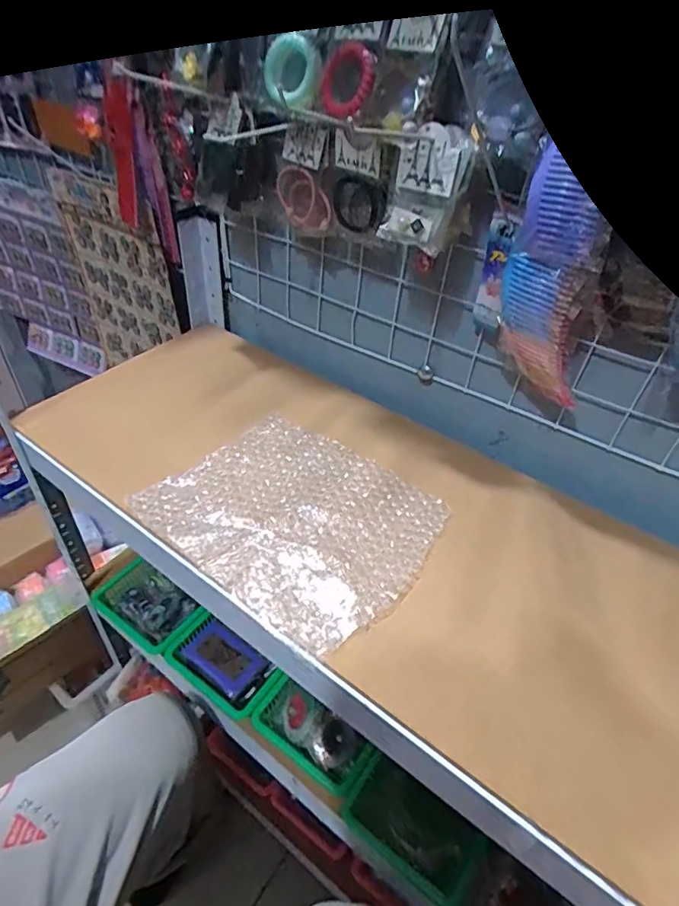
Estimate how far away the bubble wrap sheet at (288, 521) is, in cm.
49.3
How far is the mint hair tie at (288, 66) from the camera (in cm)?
45.7
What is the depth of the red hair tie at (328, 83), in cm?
42.7
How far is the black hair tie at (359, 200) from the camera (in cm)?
49.2
